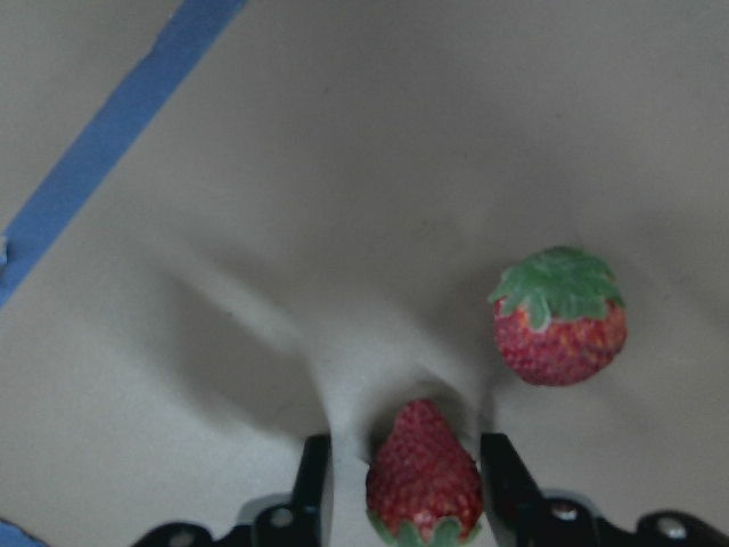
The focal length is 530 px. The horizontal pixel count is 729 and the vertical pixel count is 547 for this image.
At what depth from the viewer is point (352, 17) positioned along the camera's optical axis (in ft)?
0.407

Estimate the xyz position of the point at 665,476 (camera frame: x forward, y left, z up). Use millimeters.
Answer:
(169, -96, -65)

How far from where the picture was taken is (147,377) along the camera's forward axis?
0.139m

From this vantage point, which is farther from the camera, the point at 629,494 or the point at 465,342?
the point at 629,494

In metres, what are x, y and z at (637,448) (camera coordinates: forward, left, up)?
(0.165, -0.085, -0.054)

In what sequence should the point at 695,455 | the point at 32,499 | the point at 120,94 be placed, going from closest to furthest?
the point at 120,94, the point at 32,499, the point at 695,455

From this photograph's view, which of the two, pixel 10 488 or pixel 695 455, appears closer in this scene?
pixel 10 488

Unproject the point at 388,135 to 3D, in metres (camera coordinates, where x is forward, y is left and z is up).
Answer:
(0.132, -0.006, 0.035)

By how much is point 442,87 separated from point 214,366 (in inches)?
3.65

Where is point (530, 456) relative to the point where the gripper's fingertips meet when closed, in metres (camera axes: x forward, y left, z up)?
(0.001, -0.038, 0.003)

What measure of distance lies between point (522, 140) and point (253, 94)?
0.225 feet

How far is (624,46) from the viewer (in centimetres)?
13.4

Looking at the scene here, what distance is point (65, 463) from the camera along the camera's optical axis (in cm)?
14.1

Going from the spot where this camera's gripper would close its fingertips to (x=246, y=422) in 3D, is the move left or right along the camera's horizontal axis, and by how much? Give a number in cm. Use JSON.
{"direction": "left", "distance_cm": 4.5}

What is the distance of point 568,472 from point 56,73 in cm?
17.6

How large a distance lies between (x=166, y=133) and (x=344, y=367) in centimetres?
7.5

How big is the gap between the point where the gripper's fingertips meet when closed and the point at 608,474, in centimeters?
6.5

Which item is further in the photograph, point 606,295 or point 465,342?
point 465,342

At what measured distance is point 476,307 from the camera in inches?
5.79

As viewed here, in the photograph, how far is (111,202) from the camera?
0.127m

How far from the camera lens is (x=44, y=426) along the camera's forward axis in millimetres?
138

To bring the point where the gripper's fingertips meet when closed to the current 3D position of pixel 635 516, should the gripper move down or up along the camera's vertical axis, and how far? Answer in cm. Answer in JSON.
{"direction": "down", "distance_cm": 2.1}

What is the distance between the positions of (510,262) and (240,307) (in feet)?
0.242

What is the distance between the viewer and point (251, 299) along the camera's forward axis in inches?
5.41

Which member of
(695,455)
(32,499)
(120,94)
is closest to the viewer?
(120,94)

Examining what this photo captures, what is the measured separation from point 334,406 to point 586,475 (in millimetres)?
84

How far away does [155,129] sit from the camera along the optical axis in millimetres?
124
